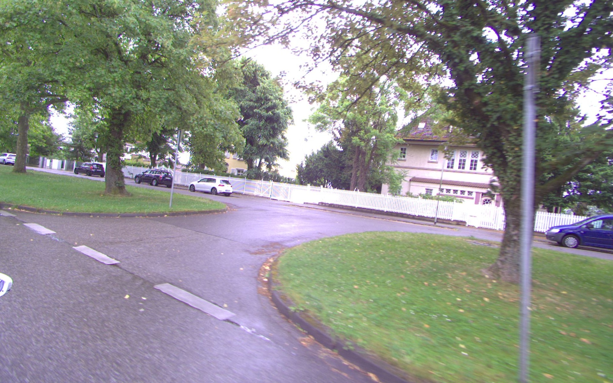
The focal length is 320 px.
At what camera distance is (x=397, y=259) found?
7.49 m

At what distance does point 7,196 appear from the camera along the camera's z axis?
11417 millimetres

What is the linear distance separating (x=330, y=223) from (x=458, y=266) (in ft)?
22.9

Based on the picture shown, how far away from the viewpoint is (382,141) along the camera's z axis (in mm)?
24620

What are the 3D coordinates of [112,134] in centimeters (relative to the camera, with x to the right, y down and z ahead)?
(-865, -280, 1395)

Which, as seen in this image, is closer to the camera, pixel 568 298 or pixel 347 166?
pixel 568 298

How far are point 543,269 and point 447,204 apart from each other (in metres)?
15.0

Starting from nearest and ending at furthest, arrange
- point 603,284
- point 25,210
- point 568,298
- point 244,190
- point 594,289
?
point 568,298 → point 594,289 → point 603,284 → point 25,210 → point 244,190

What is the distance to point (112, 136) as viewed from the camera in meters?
13.9

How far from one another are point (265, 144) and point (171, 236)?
22.3m

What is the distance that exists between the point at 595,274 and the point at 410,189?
22.9m

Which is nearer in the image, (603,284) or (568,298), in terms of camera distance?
(568,298)

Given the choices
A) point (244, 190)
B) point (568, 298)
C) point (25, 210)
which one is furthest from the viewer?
point (244, 190)

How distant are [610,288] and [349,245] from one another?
5.70 m

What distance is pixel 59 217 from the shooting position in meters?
9.52

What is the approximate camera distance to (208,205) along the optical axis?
1518 cm

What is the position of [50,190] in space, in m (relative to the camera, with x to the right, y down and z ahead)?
(-11.60, -0.42, 14.18)

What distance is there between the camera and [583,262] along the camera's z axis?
910cm

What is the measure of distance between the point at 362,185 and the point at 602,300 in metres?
21.2

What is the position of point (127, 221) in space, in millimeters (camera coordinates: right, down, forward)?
(-5493, 639, 9604)

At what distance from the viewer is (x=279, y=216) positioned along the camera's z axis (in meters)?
14.4

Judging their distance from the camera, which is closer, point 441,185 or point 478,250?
point 478,250

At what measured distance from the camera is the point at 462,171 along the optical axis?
28478 mm
